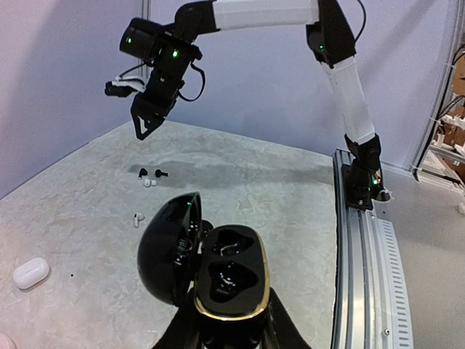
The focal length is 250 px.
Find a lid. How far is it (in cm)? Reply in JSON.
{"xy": [168, 246], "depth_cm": 7.7}
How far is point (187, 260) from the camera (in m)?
0.079
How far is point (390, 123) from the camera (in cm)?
66.2
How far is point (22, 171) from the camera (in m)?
0.472
